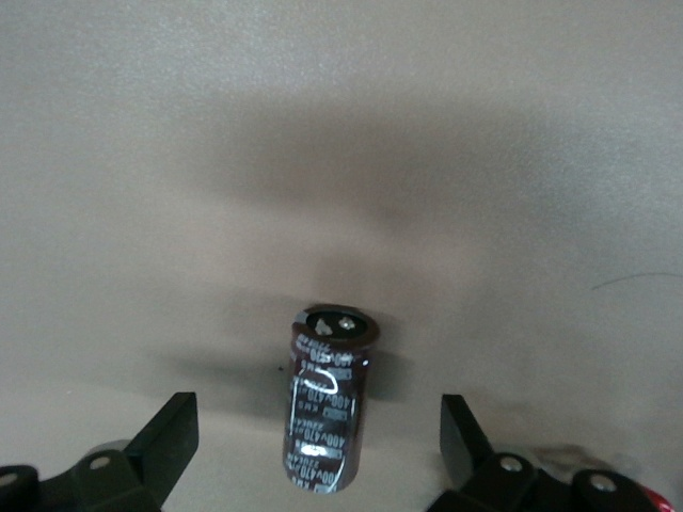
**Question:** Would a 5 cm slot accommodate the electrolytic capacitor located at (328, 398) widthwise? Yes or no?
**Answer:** Yes

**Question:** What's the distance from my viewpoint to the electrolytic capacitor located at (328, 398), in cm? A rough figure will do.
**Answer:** Depth: 14 cm.

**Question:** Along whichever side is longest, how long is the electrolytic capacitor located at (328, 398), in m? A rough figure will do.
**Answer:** It's 0.07 m long.

